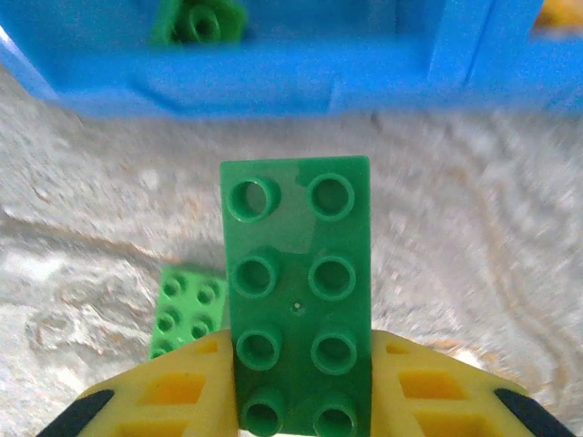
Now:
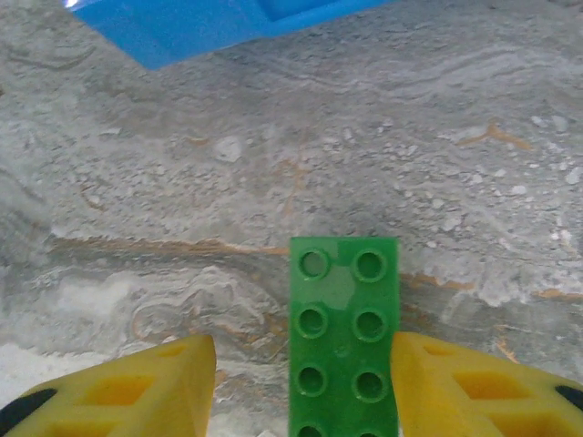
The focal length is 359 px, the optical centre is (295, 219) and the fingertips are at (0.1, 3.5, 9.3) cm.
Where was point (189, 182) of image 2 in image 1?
[117, 197]
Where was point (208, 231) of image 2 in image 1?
[125, 235]
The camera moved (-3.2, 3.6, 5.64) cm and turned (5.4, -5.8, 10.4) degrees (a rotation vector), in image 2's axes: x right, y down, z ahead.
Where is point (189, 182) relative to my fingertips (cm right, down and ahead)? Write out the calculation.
Same point in image 1: (117, 197)
Lens distortion: small
Corrected for the turn = (117, 197) rotated by (-5.4, 5.8, -10.4) degrees = (162, 259)
Disparity in y = 259 - 182 = 77 px
Pixels from centre = 259 - 219 = 40 px
Depth = (focal length * move down - pixels from centre * move ahead) / disparity = (359 * 3.6 - 40 * 5.64) / 77 = (1292.4 - 225.6) / 77 = 1066.8 / 77 = 13.9 cm
Right of the camera = (x - centre x) * depth / focal length = (189 - 295) * 13.9 / 359 = -4.1 cm
Down from the camera = (y - centre y) * depth / focal length = (182 - 219) * 13.9 / 359 = -1.4 cm
Offset = (right, down, depth) - fingertips = (-4.1, -1.4, 13.9) - (0.1, 3.5, 9.3) = (-4.2, -4.9, 4.6) cm
Between the fingers? no
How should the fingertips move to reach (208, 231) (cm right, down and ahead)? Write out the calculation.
Same point in image 1: (125, 235)
Lens distortion: small
Corrected for the turn = (125, 235) rotated by (-5.4, 5.8, -10.4) degrees = (174, 294)
Disparity in y = 294 - 231 = 63 px
Pixels from centre = 294 - 219 = 75 px
Depth = (focal length * move down - pixels from centre * move ahead) / disparity = (359 * 3.6 - 75 * 5.64) / 63 = (1292.4 - 423) / 63 = 869.4 / 63 = 13.8 cm
Right of the camera = (x - centre x) * depth / focal length = (208 - 295) * 13.8 / 359 = -3.3 cm
Down from the camera = (y - centre y) * depth / focal length = (231 - 219) * 13.8 / 359 = 0.5 cm
Offset = (right, down, depth) - fingertips = (-3.3, 0.5, 13.8) - (0.1, 3.5, 9.3) = (-3.4, -3.0, 4.5) cm
Between the fingers? no
